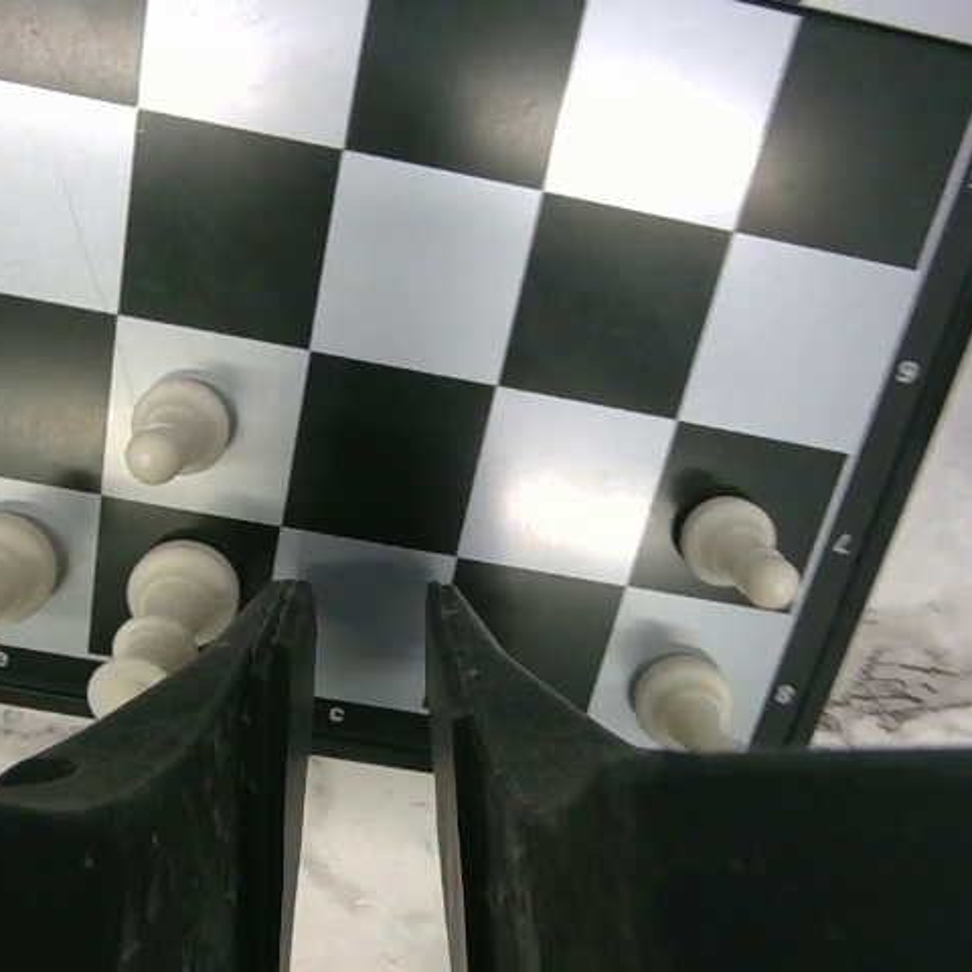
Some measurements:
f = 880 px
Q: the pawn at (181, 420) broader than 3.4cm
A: no
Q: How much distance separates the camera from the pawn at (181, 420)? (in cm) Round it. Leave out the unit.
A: 14
